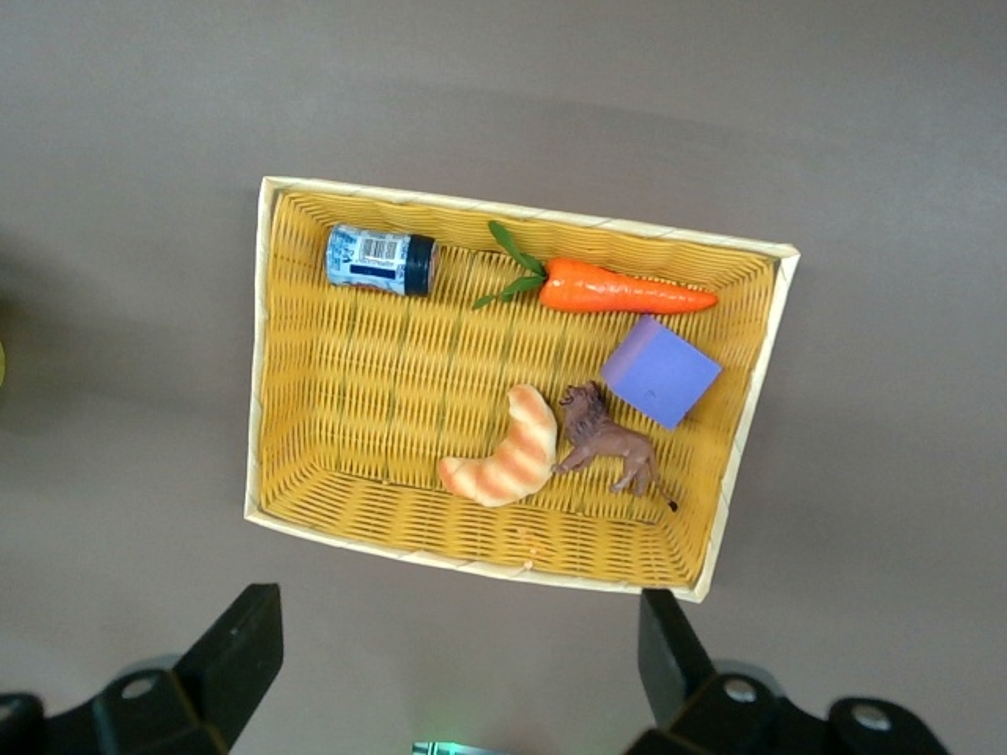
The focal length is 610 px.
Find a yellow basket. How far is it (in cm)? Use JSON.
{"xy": [375, 384], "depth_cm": 53.3}
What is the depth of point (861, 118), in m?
0.467
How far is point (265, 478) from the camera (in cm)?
50.5
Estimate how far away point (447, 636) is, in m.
0.592
